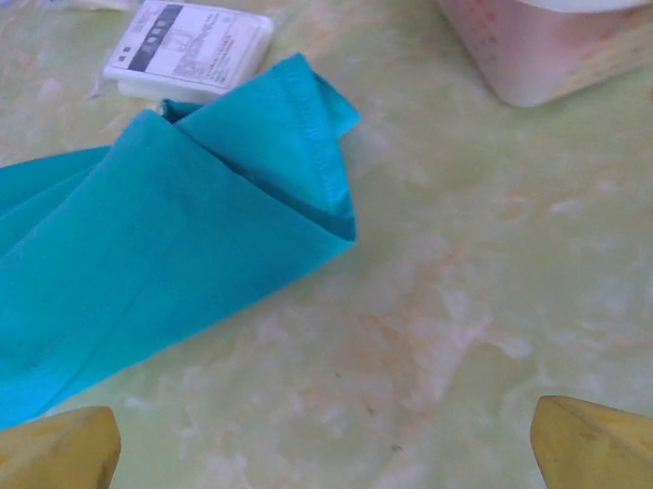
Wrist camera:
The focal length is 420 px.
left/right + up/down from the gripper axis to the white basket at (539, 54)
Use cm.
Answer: 9.4 cm to the right, then 7.7 cm up.
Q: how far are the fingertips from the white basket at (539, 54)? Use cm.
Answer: Roughly 17.8 cm.
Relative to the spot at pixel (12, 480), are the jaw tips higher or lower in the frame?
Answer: Higher.
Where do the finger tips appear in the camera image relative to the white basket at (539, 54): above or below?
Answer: Below.
